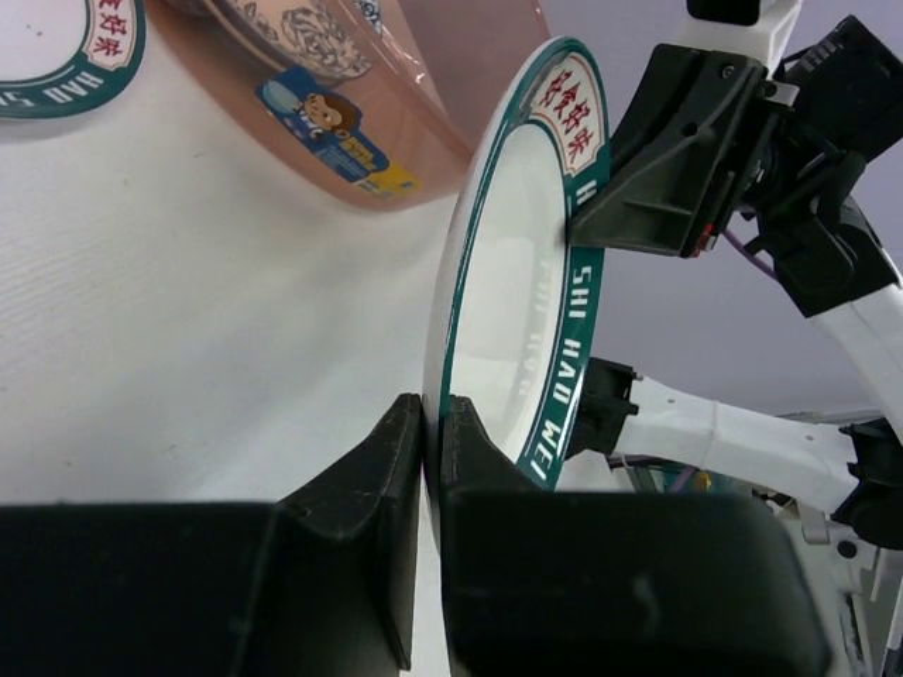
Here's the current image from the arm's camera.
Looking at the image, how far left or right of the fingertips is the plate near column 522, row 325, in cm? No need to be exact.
right: 4 centimetres
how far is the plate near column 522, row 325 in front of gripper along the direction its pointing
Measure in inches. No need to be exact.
around 3 inches
